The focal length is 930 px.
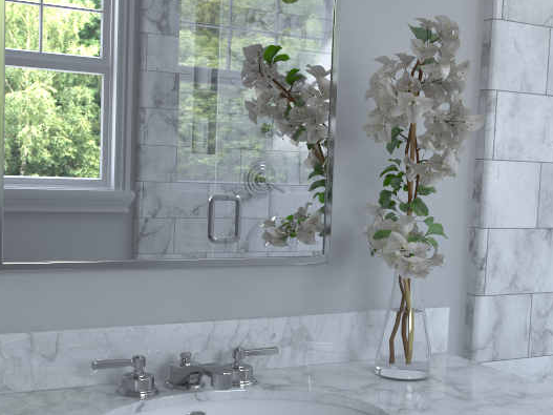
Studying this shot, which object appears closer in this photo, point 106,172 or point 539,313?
point 106,172

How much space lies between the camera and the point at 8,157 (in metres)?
1.66

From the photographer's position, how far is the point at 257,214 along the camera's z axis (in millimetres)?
1900

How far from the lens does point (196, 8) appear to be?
1.81 m

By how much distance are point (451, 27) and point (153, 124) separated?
0.58 meters

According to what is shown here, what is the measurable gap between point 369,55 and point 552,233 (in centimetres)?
306

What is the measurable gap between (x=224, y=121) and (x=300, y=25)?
0.86 ft

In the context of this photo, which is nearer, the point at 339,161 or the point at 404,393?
the point at 404,393

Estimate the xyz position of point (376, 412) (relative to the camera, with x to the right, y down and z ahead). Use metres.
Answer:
(0.18, 0.37, 1.68)

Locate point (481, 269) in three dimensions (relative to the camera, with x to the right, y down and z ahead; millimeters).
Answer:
(486, 147, 2182)

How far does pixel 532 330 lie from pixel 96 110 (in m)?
3.42

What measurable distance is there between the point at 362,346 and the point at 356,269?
0.17 meters

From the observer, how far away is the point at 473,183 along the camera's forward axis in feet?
7.22

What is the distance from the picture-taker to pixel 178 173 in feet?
5.95

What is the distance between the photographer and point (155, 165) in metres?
1.79

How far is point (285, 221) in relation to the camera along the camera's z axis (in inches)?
76.1

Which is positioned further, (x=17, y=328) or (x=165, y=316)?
(x=165, y=316)

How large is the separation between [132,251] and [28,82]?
359mm

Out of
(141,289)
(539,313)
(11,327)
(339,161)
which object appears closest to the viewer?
(11,327)

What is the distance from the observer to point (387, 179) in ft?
6.27

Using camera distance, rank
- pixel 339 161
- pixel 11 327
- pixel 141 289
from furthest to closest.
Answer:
1. pixel 339 161
2. pixel 141 289
3. pixel 11 327

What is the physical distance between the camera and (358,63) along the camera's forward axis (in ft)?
6.63

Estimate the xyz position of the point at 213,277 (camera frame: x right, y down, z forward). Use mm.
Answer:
(-127, 143, 1891)
